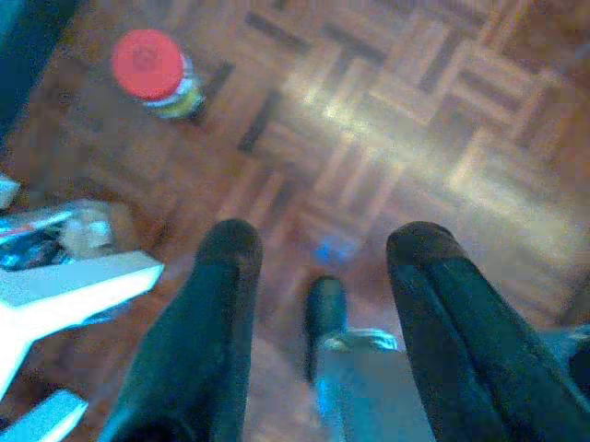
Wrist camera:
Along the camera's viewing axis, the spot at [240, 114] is 655 millimetres out.
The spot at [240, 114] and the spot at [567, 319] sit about 681 millimetres from each other.
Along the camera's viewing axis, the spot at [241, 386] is 71 millimetres out.
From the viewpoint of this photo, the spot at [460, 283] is 70 millimetres away.
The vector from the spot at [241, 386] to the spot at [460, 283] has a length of 46 millimetres.
